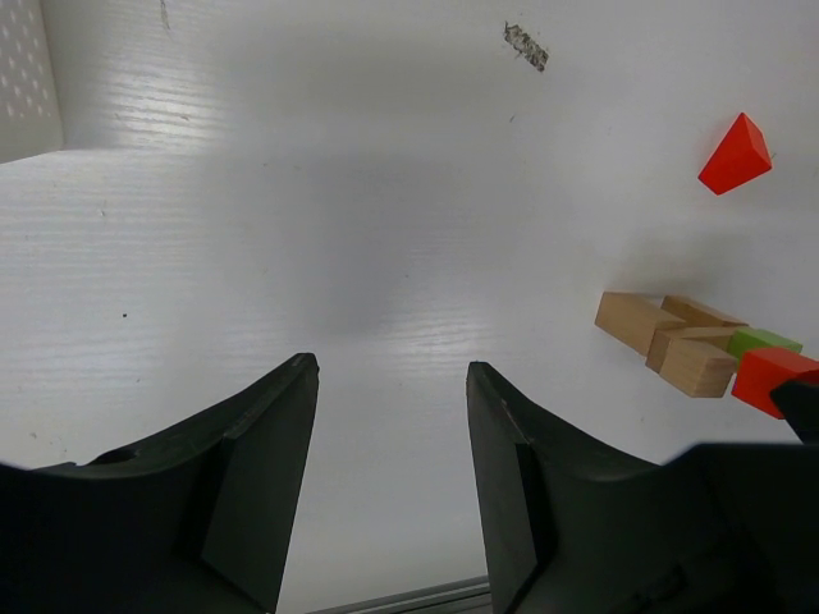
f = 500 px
(1) If a spotlight crossed the photo starting at the right edge, would it light the tan cube @ <714, 335> after or before lighting the centre?
a) before
b) after
Solution: a
(2) If the photo were rotated 360 degrees, which side would the lime green block @ <746, 339> end up on, right or left?
a) left
b) right
Solution: b
